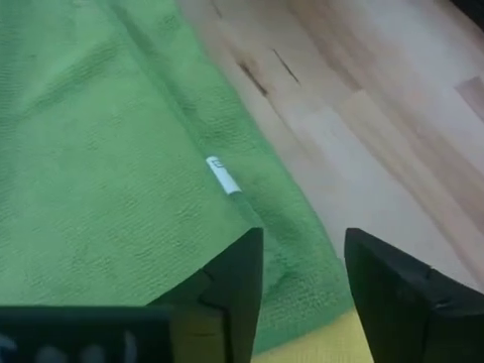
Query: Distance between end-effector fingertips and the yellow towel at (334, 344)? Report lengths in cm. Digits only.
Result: 5.1
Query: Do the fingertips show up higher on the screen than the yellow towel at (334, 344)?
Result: yes
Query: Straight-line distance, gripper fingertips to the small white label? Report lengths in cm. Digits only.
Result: 5.6
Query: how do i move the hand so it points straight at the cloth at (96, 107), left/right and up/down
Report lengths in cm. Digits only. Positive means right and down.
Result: [-10.4, -3.3]
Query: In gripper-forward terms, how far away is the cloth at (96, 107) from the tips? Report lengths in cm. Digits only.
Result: 7.8
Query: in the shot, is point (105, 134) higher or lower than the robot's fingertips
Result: higher
